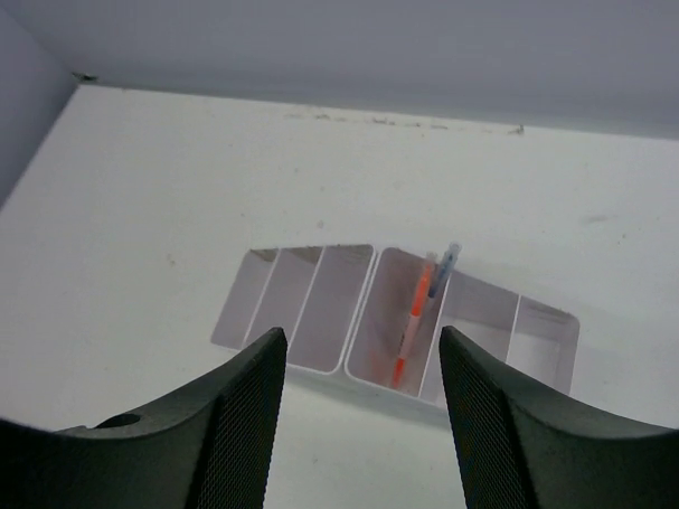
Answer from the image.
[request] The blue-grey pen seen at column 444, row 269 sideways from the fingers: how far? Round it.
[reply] 6 cm to the right to line up with the blue-grey pen seen at column 444, row 269.
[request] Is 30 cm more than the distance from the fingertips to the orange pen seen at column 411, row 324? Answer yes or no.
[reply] yes
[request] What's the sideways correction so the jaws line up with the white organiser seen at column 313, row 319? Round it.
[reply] Just about 4 cm to the left.
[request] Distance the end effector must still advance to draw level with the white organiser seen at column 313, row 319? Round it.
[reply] 10 cm or so.
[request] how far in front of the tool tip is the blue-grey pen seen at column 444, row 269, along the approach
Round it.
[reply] Looks like 12 cm.
